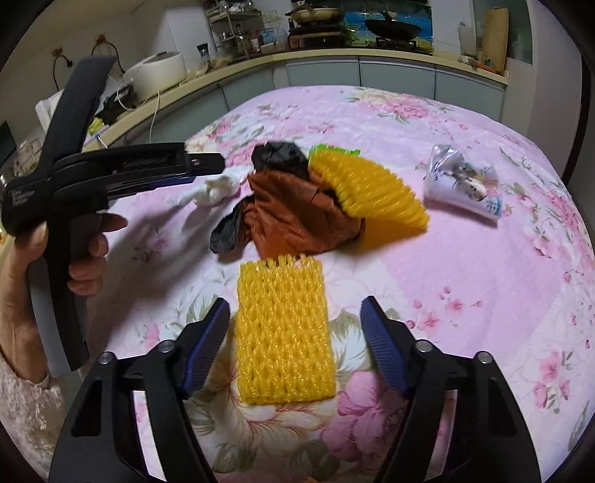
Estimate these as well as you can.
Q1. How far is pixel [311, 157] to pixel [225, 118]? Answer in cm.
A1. Estimated: 33.2 centimeters.

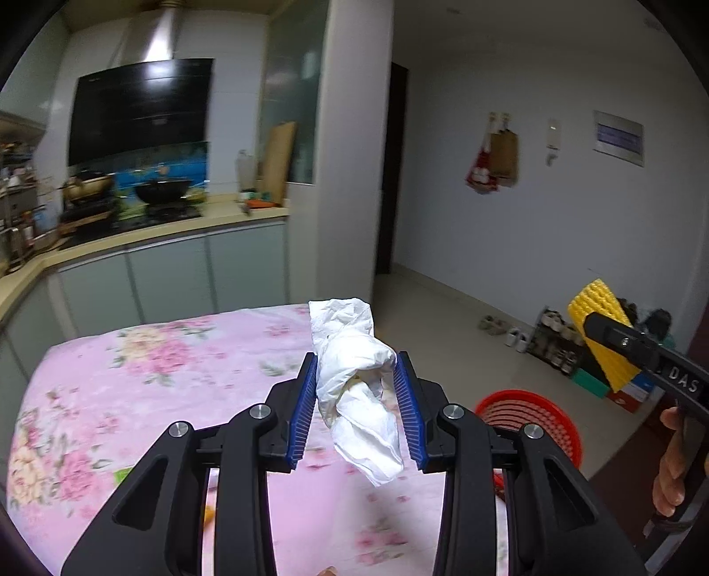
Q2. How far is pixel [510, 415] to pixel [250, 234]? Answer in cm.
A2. Estimated: 114.7 centimeters.

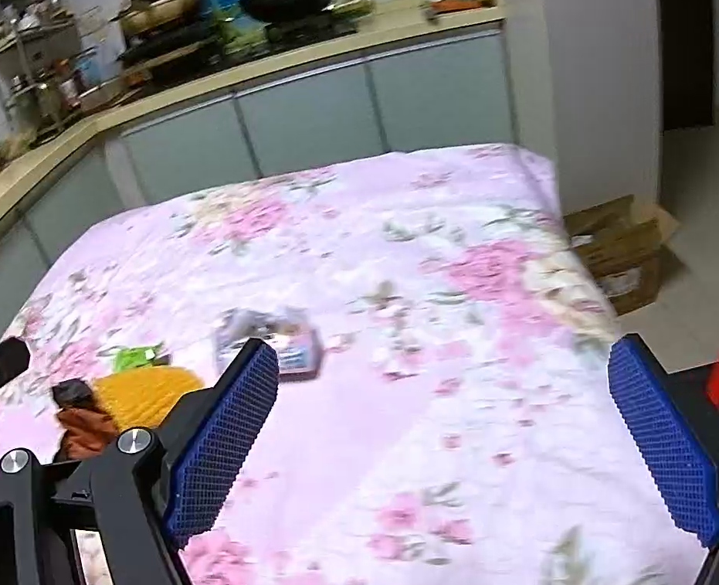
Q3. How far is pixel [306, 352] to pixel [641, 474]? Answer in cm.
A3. Estimated: 22.5 centimeters.

